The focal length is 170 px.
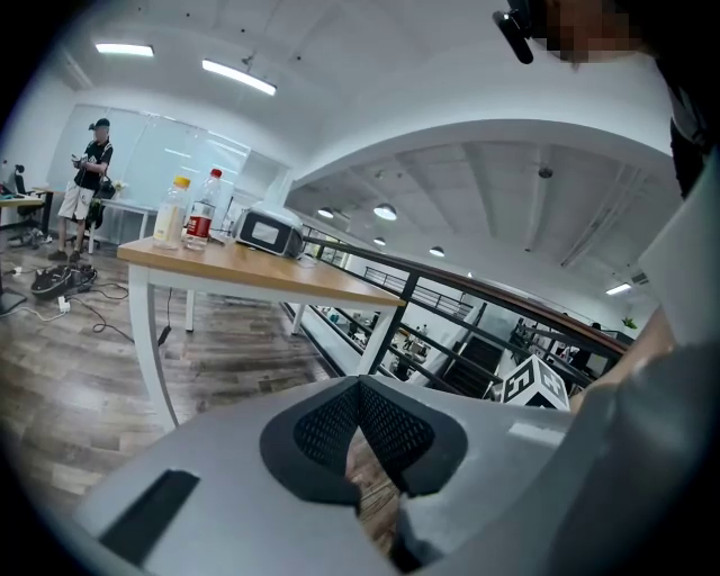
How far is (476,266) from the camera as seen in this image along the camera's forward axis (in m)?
5.367

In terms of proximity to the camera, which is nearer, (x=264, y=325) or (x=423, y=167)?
(x=264, y=325)

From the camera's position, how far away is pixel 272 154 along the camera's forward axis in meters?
2.685

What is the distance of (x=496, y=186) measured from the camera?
2777mm

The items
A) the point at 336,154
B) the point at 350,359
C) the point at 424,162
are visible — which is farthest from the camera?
the point at 424,162

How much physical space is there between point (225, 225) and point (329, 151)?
2.485 m

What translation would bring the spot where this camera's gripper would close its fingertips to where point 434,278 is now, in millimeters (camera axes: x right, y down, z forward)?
(447, -123, 874)

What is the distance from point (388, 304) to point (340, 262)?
7846 millimetres

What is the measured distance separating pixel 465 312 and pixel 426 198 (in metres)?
4.237

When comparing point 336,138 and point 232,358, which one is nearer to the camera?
point 232,358

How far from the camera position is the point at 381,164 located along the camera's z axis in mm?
3632

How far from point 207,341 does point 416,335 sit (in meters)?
1.469

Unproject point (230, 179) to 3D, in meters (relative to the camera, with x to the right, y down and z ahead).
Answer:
(-2.446, -2.089, 2.416)

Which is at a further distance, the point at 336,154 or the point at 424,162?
the point at 424,162

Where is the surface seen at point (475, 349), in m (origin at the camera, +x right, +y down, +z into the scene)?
(3.840, 1.983, 4.871)

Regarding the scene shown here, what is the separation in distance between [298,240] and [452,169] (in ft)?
12.898

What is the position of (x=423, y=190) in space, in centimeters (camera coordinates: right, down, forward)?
(171.6, -267.8, 405.6)

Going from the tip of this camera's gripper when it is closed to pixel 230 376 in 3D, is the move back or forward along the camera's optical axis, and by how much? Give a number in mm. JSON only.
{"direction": "forward", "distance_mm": 706}

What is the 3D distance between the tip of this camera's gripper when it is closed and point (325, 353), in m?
1.429

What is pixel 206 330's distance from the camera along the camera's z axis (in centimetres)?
107.4

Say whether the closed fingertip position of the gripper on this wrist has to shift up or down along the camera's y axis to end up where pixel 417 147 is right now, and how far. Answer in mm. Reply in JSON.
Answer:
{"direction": "up", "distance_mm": 1443}

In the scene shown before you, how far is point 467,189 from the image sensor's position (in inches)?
132.97

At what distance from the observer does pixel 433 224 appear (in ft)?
19.452

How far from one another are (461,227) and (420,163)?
315.4 centimetres

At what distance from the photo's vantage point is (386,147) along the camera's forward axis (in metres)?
1.494

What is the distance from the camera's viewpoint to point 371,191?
512.0 cm

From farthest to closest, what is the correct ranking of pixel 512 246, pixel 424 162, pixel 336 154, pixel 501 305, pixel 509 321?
pixel 509 321
pixel 512 246
pixel 424 162
pixel 336 154
pixel 501 305
